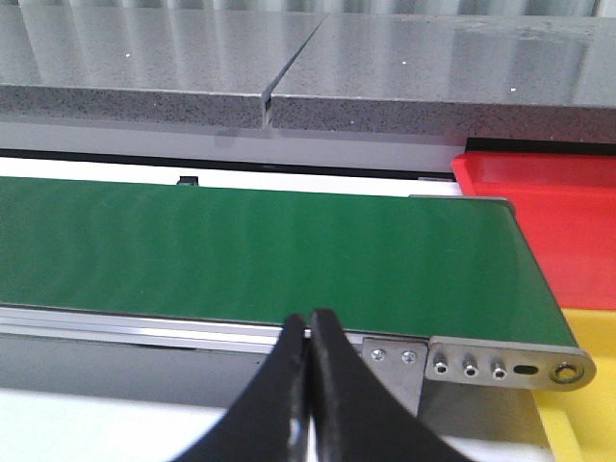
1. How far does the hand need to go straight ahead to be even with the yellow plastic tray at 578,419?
12.9 cm.
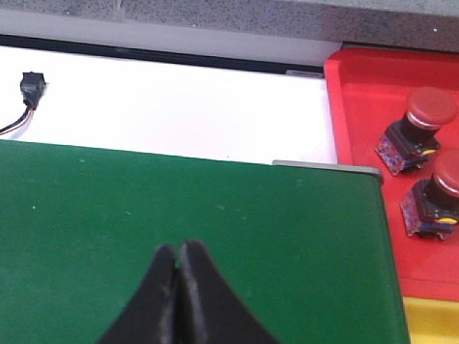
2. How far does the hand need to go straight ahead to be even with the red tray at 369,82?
38.7 cm.
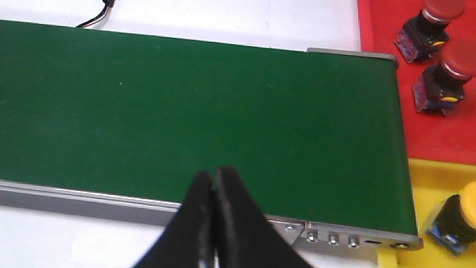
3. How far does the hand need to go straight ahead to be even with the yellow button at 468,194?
14.5 cm.
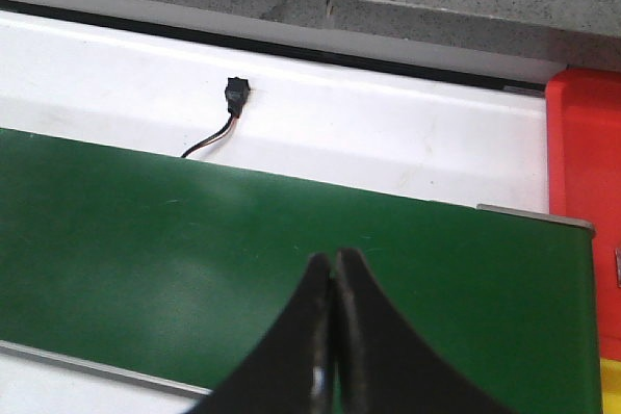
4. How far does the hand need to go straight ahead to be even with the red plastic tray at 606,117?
36.4 cm.
